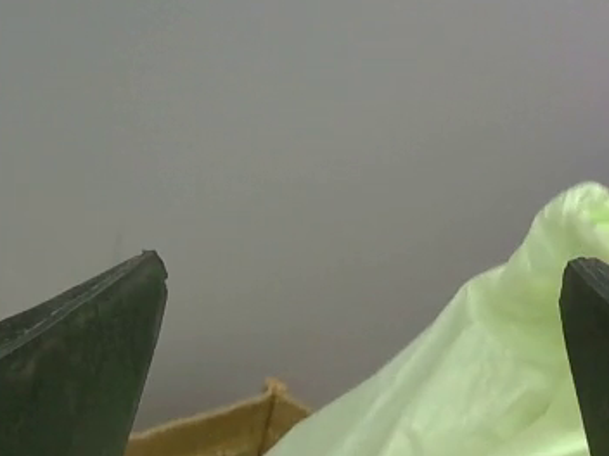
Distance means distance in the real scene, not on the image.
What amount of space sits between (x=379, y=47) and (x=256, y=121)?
72 millimetres

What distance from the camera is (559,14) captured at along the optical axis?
0.379 m

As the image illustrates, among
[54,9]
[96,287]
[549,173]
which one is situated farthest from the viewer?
[549,173]

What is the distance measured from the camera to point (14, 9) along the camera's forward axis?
0.829ft

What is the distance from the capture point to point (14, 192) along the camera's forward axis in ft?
0.937

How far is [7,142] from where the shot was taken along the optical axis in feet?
0.902

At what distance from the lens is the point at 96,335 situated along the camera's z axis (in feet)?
0.397

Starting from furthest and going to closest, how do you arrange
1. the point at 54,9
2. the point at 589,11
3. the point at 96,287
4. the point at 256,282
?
1. the point at 589,11
2. the point at 256,282
3. the point at 54,9
4. the point at 96,287

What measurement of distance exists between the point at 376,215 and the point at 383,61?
89 mm

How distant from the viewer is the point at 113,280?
0.131 meters

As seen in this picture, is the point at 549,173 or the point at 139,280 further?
the point at 549,173

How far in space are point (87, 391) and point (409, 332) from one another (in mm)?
339

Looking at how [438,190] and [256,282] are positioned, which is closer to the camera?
[256,282]

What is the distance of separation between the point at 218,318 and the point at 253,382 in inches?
2.07

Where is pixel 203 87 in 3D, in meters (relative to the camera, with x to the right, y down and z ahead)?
(-0.043, -0.061, 0.298)

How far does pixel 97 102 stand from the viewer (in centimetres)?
28.2

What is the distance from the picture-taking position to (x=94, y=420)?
4.77 inches

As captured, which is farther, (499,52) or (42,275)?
(499,52)

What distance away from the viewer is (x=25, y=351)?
0.326 ft

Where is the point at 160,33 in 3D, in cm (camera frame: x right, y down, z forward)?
(-5.8, -7.9, 27.8)

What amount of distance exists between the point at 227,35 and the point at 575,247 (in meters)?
0.172

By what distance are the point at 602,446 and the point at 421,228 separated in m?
0.286

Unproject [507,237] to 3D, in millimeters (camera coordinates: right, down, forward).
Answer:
(137, 7, 446)
